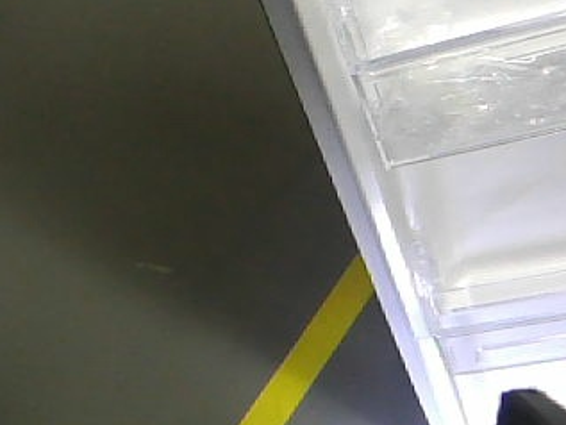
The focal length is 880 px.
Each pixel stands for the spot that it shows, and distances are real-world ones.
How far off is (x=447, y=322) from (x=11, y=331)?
895mm

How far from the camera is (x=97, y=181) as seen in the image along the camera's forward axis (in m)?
1.540

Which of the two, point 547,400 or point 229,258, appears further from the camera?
point 229,258

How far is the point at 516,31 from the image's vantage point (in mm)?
477

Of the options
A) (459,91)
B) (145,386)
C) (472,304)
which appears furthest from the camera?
(145,386)

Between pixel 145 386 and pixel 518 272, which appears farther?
pixel 145 386

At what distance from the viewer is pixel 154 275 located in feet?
4.507

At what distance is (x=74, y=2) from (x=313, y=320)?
101.2 centimetres

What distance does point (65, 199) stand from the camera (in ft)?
5.050

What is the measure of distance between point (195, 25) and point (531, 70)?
132.8 centimetres

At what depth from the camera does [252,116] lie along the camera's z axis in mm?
1521

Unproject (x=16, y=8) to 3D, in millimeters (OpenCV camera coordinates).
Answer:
(-596, -457, 1949)

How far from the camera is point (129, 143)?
61.85 inches

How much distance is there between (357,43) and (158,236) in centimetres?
99.0

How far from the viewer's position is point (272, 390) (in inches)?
47.20

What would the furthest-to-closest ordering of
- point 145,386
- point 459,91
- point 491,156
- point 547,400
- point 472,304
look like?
point 145,386, point 472,304, point 491,156, point 459,91, point 547,400

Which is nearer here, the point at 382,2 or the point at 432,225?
the point at 382,2

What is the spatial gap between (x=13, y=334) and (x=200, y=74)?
0.581 metres

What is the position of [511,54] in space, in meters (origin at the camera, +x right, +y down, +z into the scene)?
(0.111, -0.077, 0.443)

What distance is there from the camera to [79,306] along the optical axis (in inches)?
54.57

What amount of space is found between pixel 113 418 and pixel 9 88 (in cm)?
83.2

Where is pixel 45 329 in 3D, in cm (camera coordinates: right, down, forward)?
(-37.9, 18.7, 138.1)

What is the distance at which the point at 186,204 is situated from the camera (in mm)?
1441
